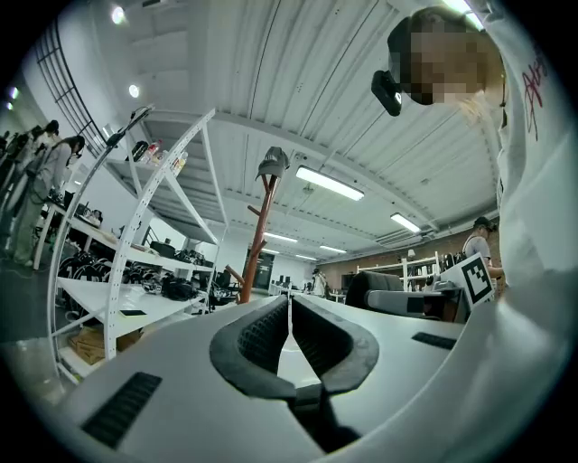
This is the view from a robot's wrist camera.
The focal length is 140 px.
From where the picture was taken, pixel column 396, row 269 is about 12.0 ft away.
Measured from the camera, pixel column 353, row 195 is 6.9 ft away.
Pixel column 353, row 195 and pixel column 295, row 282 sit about 12.3 ft from each other.
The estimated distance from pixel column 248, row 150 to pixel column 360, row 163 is 6.0 ft.
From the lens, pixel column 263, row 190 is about 10.0 ft away.
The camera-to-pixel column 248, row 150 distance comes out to 6.7 ft.
